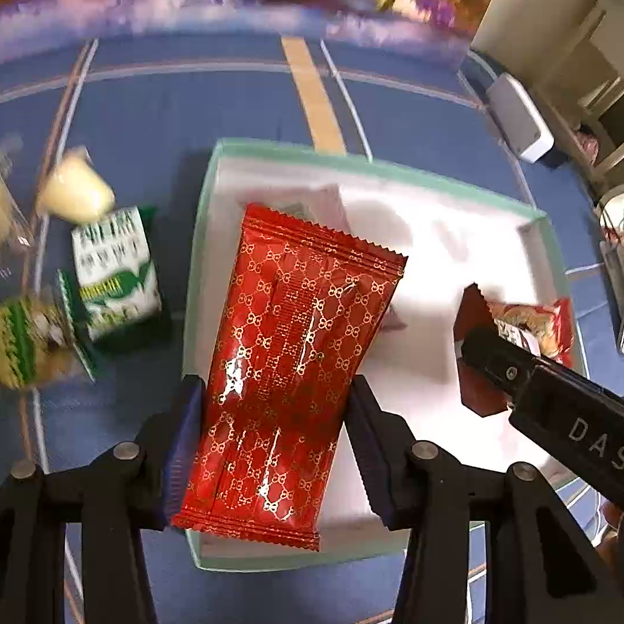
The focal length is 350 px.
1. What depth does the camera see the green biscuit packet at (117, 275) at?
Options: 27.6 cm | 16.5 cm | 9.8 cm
16.5 cm
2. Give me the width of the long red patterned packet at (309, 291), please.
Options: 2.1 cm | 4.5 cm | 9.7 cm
4.5 cm
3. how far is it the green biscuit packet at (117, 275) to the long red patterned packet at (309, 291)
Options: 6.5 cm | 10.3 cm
10.3 cm
